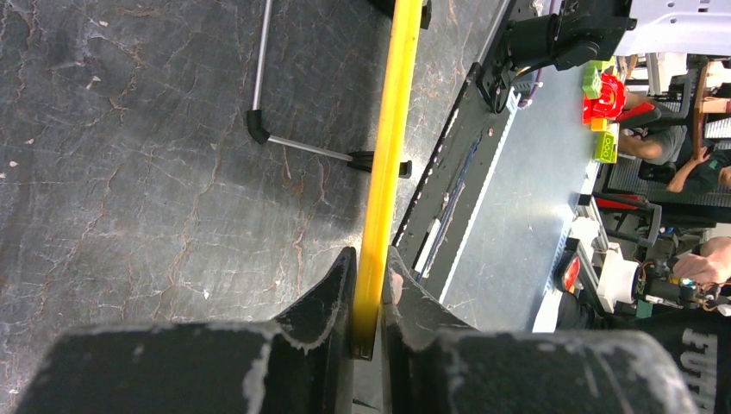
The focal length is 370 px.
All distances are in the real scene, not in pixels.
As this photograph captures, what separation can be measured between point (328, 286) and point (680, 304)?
1.18 metres

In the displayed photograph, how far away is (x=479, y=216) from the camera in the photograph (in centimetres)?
53.1

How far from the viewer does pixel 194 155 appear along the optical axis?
9.89 inches

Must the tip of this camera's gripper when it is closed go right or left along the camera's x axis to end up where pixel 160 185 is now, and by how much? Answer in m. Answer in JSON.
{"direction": "left", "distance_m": 0.133}

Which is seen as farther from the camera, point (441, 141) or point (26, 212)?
point (441, 141)

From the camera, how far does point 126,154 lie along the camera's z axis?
8.79 inches

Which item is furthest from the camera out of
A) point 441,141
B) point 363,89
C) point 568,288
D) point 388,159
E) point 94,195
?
point 568,288

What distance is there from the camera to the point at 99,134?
21.3 centimetres

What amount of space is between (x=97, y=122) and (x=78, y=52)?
0.04 metres

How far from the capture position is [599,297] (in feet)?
3.25

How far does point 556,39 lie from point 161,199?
1.555ft

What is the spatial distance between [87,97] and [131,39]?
4.3 centimetres

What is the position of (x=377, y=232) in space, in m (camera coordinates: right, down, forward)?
(0.002, 0.006, 0.090)

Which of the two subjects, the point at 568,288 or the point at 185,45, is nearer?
the point at 185,45

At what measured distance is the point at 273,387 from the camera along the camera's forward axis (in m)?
0.03

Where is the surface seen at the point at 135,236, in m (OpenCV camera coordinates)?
(-0.147, 0.018, 0.231)

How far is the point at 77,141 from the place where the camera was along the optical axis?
206 millimetres

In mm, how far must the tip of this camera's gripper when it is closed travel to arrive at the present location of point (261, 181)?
166

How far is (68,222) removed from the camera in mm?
207

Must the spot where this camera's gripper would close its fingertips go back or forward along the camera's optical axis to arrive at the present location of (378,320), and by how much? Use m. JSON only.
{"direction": "back", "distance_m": 0.069}

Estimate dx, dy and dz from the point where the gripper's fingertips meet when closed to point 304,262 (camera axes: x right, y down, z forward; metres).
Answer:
(-0.056, 0.029, 0.177)

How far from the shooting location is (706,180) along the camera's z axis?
146.15 inches

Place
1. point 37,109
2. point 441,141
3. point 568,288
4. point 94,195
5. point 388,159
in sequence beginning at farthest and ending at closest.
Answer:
point 568,288 → point 441,141 → point 94,195 → point 37,109 → point 388,159

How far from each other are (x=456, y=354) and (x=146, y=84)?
25.7 centimetres

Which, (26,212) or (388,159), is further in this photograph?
(26,212)

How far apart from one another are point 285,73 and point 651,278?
1.09 metres

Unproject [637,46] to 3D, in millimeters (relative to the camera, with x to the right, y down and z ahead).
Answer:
(305, -186, 424)
